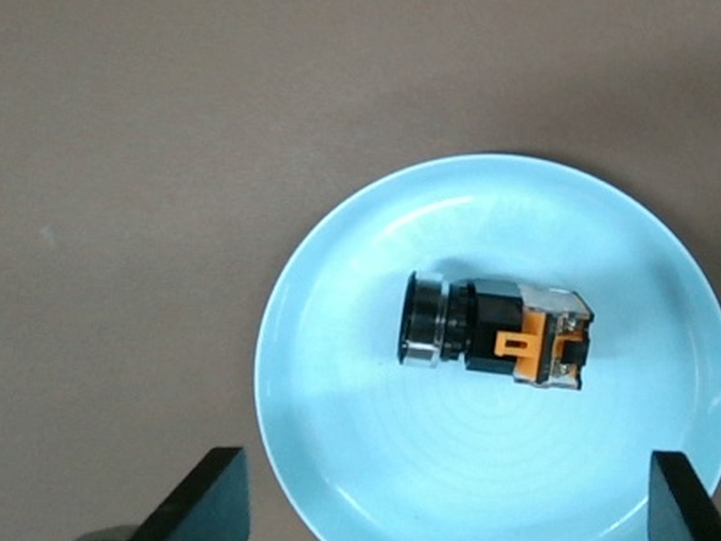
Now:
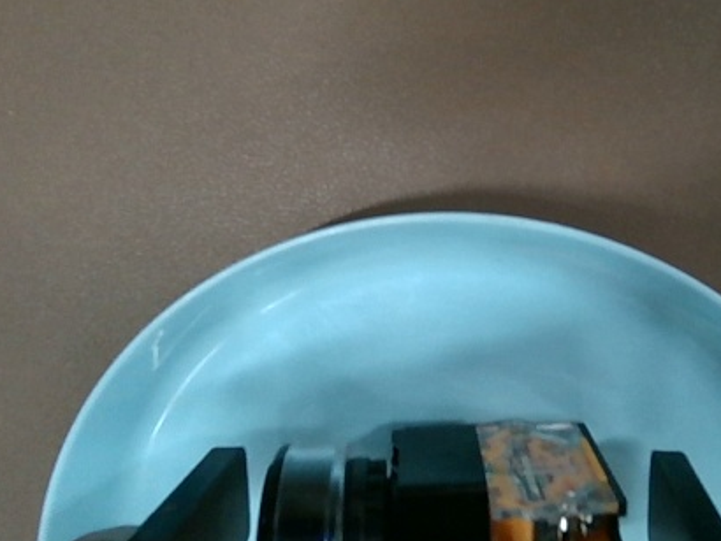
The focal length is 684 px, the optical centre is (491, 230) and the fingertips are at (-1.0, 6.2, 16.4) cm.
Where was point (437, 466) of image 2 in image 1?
[496, 288]
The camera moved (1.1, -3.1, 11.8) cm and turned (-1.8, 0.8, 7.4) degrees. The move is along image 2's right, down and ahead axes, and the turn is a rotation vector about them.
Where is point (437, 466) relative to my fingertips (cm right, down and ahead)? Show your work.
Same point in image 1: (496, 288)
Lens distortion: small
With the camera's turn undone = (496, 288) rotated by (1.8, -0.8, -7.4) degrees = (493, 266)
Shift in y = 266 - 466 = -200 px
Pixels from centre = 266 - 230 = 36 px
Depth = (focal length * move down - pixels from centre * move ahead) / shift = (684 * (-3.1) - 36 * 11.8) / (-200) = (-2120.4 - 424.8) / (-200) = -2545.2 / (-200) = 12.7 cm
Right of the camera = (x - centre x) * depth / focal length = (437 - 491) * 12.7 / 684 = -1.0 cm
Down from the camera = (y - centre y) * depth / focal length = (466 - 230) * 12.7 / 684 = 4.4 cm
Offset = (right, down, depth) - fingertips = (-1.0, 4.4, 12.7) - (-1.0, 6.2, 16.4) = (0.0, -1.8, -3.7) cm
Between the fingers? no
